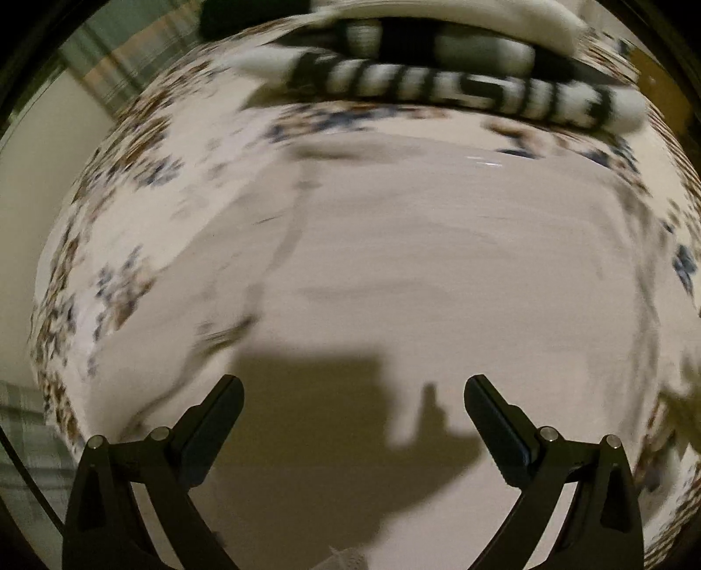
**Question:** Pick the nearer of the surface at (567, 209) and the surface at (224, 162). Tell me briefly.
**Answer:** Should be the surface at (567, 209).

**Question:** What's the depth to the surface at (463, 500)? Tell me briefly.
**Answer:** Somewhere near 0.131 m.

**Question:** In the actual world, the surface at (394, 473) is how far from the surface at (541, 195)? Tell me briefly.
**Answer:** They're about 0.238 m apart.

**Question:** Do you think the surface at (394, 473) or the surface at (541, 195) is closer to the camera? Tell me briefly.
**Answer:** The surface at (394, 473) is closer to the camera.

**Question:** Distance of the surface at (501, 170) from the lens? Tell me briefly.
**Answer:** 0.184 m from the camera.

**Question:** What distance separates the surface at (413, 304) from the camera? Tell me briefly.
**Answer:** 0.172 m.

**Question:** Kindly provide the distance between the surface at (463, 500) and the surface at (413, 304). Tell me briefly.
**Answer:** Close to 0.142 m.

